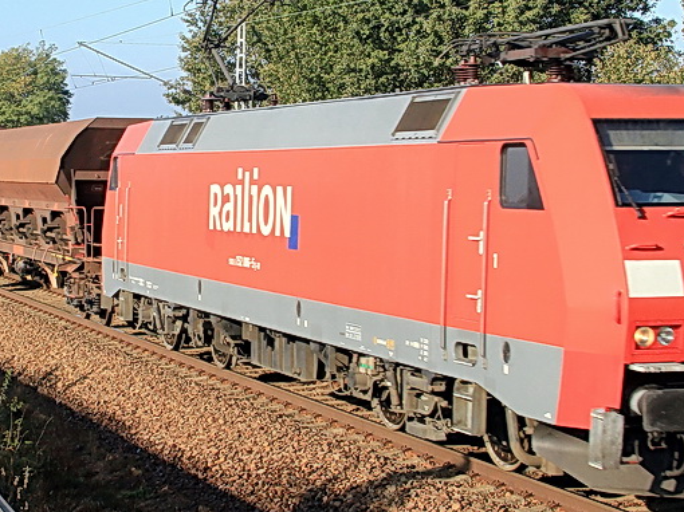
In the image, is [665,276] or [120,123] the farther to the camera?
[120,123]

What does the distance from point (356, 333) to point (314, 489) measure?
1.99 metres

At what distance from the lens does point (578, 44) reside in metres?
11.2

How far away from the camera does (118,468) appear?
431 inches

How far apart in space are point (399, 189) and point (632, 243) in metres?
2.87

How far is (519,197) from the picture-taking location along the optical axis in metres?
8.94

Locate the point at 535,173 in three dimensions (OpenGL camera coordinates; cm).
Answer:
(148, 63, -876)

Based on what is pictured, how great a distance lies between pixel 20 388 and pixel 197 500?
556cm

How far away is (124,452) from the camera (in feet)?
37.8

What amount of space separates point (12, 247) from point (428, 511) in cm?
1773

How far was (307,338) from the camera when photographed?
40.4ft

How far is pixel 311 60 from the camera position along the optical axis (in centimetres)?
3275

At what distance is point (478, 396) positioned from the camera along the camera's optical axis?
9820mm

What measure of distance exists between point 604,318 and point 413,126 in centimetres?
303

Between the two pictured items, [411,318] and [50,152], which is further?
[50,152]

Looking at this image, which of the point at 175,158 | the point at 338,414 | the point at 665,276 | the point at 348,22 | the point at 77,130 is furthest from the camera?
the point at 348,22

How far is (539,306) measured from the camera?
8652 mm

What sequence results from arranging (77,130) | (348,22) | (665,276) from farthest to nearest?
(348,22)
(77,130)
(665,276)

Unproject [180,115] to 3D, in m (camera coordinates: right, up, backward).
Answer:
(-2.33, 2.02, -16.16)

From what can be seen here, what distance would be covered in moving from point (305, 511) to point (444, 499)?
3.79 ft

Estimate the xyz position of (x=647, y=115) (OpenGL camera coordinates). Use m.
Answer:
(2.33, 1.08, -8.84)

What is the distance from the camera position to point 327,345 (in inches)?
492
